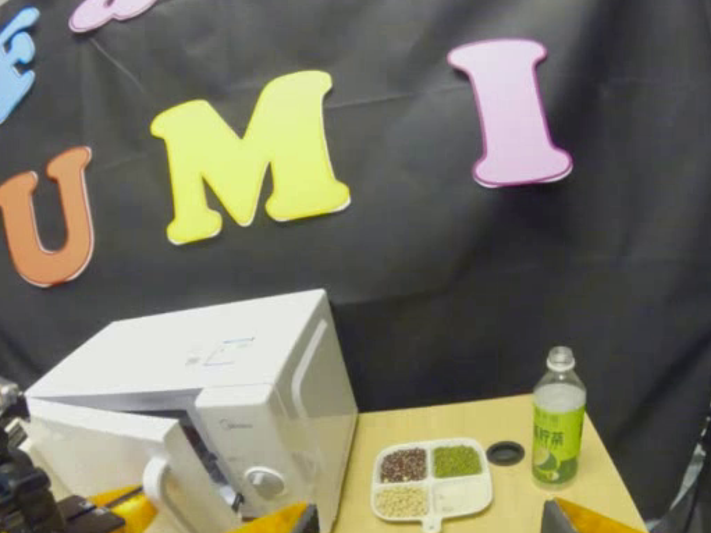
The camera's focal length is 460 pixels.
1. Tell which is farther away: the spot at [224, 142] or the green-labelled plastic bottle at [554, 419].
spot at [224, 142]
2. Report the depth value at the spot at [149, 273]. In cm, please. Leave out the unit.
84
3. What's the distance between the spot at [320, 199] and the green-labelled plastic bottle at [554, 419] in cm? Leave out the unit.
57
4. What's the depth of the spot at [320, 199] in this frame in cm? Leave out the unit.
79
5. I want to know how far the spot at [551, 81] is from the camera. In cm, please. Leave out the unit.
65
6. Could you check if the spot at [152, 362] is closer to the camera than 30 centimetres? Return a boolean.
false
7. Say which is more distant from the camera: the spot at [135, 302] or the spot at [185, 375].
spot at [135, 302]
